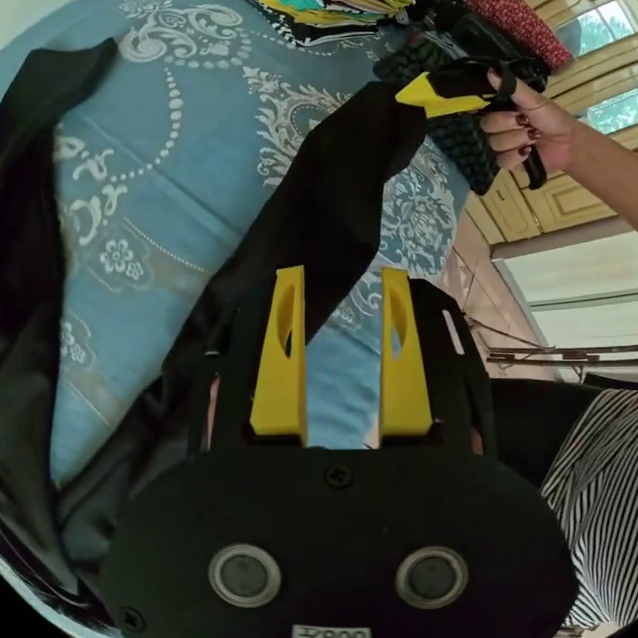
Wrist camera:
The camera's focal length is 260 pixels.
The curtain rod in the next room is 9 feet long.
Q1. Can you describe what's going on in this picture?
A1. A black gripper with yellow jaws is near a table with a blue patterned cloth, while a hand with dark nail polish uses another yellow-tipped tool to hold one end of a long black piece of fabric.

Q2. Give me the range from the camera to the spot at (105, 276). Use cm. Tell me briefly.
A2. Its depth is about 25.6 centimeters.

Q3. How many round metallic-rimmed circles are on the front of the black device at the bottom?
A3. two

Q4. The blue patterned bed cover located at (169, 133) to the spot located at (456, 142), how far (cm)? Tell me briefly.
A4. Approximately 61.5 centimeters.

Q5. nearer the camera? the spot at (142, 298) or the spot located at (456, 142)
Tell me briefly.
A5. The spot at (142, 298) is nearer the lens.

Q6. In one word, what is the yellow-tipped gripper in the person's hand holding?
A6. fabric

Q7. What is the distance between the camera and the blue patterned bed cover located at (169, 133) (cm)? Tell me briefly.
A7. Its depth is about 27.6 centimeters.

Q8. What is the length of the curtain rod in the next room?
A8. 9 feet

